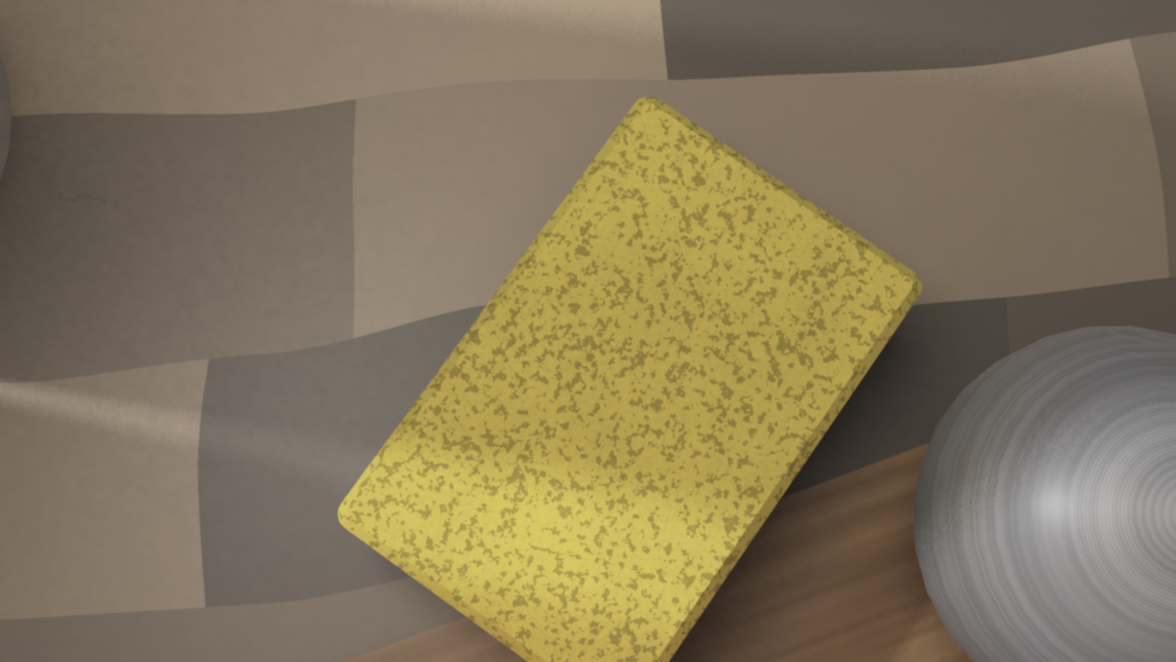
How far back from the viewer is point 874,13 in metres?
0.312

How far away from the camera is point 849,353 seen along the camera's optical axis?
0.259m

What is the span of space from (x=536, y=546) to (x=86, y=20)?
0.508 feet

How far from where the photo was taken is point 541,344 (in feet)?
0.851

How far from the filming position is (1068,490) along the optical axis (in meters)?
0.229

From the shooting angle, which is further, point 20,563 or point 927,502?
point 20,563

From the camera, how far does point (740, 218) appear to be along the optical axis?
0.864 ft

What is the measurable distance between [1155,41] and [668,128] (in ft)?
0.388

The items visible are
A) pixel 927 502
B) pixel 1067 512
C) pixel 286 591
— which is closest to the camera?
pixel 1067 512

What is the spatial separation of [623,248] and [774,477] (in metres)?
0.049

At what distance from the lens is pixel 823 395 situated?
258 millimetres

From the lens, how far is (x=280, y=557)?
0.960 ft

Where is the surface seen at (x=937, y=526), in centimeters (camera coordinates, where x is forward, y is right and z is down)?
(24.8, 6.0, 3.3)

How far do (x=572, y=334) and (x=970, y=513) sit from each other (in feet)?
0.245

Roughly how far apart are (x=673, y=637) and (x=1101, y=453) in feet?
0.254

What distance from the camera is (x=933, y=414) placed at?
0.975 ft

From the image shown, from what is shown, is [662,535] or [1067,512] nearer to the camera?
[1067,512]

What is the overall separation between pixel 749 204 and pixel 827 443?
0.195 ft

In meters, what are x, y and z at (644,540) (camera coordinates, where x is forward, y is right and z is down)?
(0.254, 0.010, 0.037)

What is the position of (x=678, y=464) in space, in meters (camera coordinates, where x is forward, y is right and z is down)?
(0.256, 0.016, 0.023)

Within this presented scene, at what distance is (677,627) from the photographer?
0.251 metres

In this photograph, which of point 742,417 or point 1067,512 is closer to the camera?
point 1067,512

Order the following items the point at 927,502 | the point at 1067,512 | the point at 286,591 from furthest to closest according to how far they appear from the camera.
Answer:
the point at 286,591 > the point at 927,502 > the point at 1067,512
